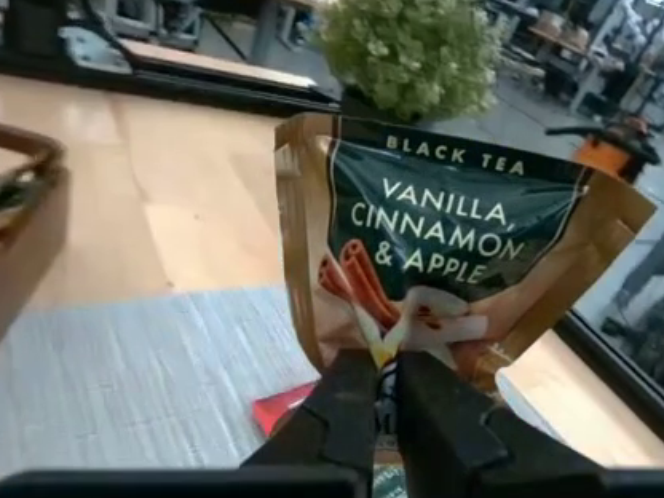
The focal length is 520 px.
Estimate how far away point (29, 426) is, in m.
0.22
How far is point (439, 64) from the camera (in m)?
0.45
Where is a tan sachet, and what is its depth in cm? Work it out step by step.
Position in the image: (454, 233)
Edge pixels: (283, 236), (592, 282)
Size in pixels = sqrt((592 - 283)**2 + (282 - 236)**2) = 312 px
Physical size ~ 6.7 cm
Depth = focal length * physical size / size in pixels = 520 * 6.7 / 312 = 11.2 cm
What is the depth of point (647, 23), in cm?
436.4
